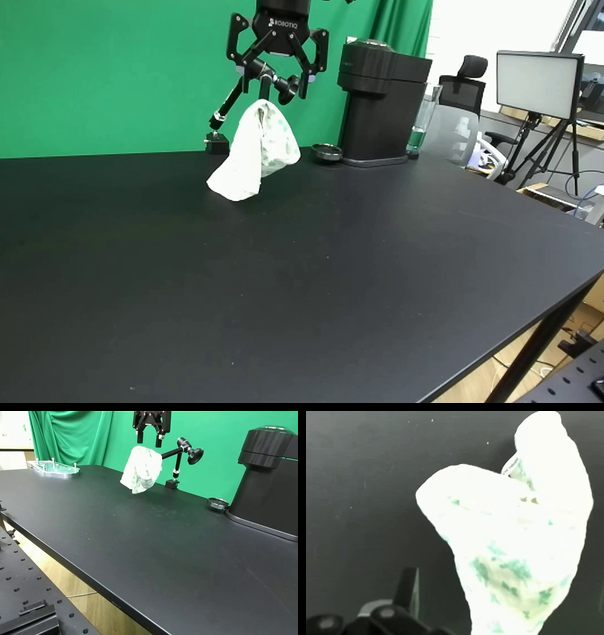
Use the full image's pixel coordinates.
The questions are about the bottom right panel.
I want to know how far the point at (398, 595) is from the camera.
13 cm.
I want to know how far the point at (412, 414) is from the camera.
32 cm.
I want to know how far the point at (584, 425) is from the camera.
33 cm.
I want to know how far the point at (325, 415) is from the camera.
32 cm.
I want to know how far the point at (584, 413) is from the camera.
33 cm.
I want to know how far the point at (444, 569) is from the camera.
38 cm.
